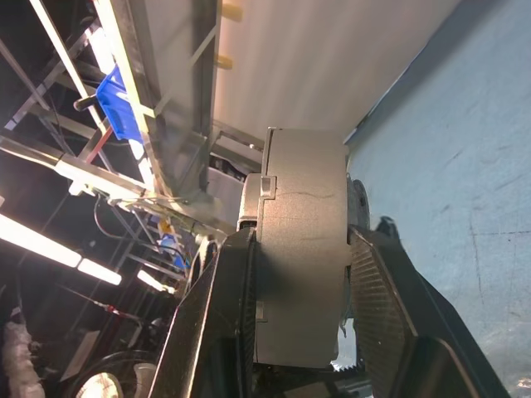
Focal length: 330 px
Operator: How much length does the motor housing at pixel [302, 248] have?
Robot: 7.6 centimeters.
Operator: Any idea how wide the motor housing at pixel [302, 248] is?
Robot: 2.5 centimeters.
Operator: Say the depth of the motor housing at pixel [302, 248].
Robot: 9.1 centimeters.
